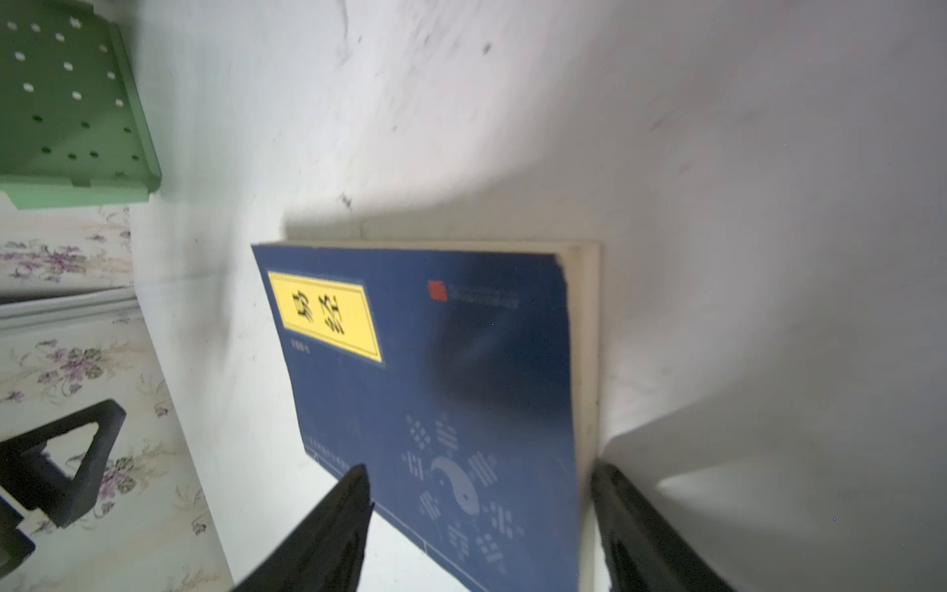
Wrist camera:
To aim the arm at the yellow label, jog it 65 mm to the left and 18 mm up.
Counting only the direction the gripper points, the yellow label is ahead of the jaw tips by 59 mm.
